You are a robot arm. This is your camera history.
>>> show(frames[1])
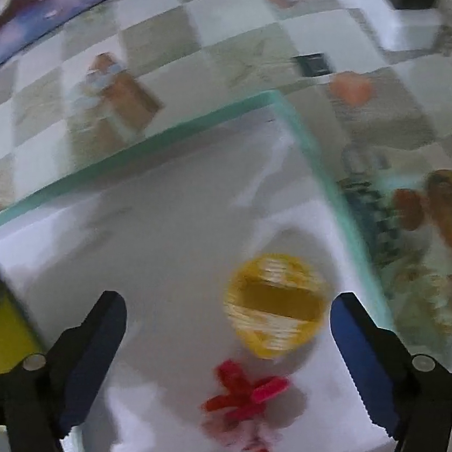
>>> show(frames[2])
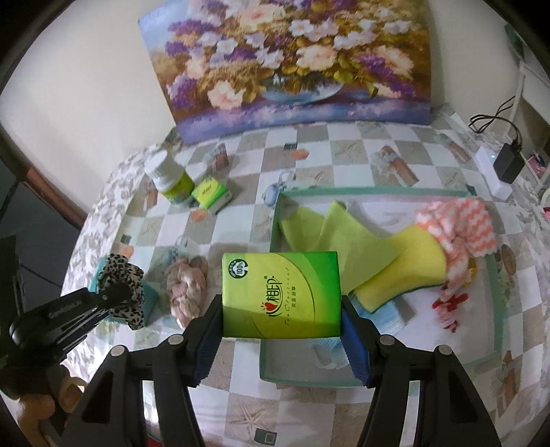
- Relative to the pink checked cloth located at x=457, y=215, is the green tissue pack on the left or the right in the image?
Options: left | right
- left
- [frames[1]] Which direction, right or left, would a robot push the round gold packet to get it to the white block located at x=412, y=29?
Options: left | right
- right
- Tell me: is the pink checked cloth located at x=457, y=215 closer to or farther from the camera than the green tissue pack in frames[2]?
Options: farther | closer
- farther
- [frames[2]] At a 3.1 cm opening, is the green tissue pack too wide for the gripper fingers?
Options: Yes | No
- Yes
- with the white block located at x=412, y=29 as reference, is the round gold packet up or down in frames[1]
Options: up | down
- down
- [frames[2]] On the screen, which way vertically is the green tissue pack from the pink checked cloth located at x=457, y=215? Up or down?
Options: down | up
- down
